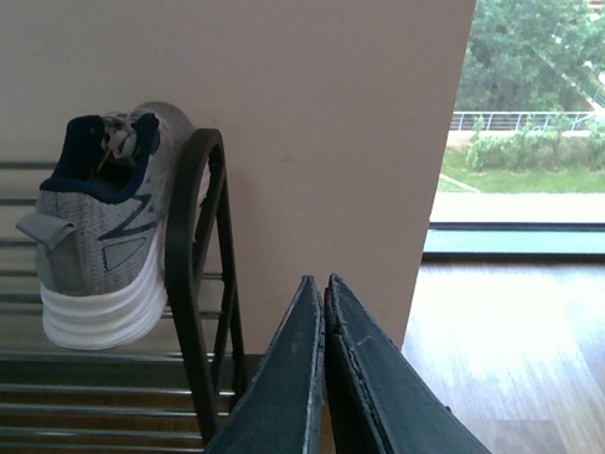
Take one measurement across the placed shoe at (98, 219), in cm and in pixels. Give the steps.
True size ≈ 16.4 cm
Opposite edges: (78, 348), (115, 115)
Apparent size = √((115 - 78)² + (348 - 115)²) = 236 px
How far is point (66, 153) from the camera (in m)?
0.325
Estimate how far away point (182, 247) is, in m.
0.339
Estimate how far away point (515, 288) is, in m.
1.087
